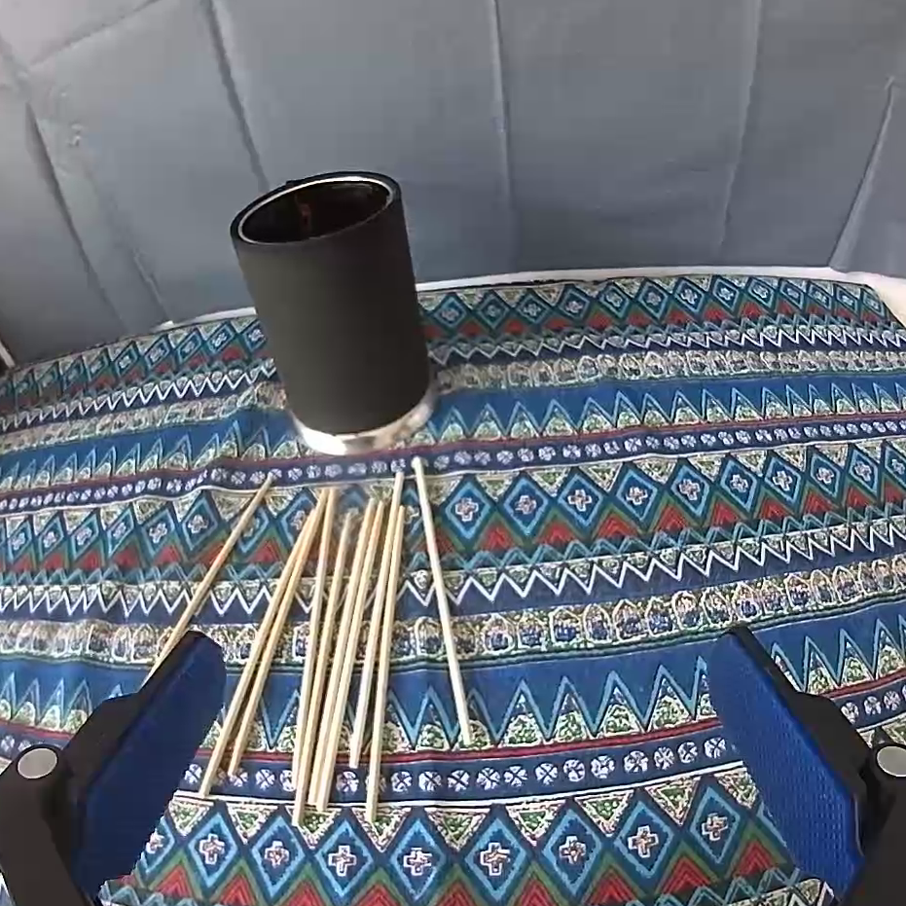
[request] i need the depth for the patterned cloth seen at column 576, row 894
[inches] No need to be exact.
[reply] Depth: 9 in.
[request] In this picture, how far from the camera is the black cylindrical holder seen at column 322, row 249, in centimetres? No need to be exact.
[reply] Approximately 31 cm.
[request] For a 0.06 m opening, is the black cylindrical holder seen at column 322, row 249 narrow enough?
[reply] no
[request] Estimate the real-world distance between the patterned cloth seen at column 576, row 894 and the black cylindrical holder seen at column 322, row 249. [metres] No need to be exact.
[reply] Best guess: 0.36 m.
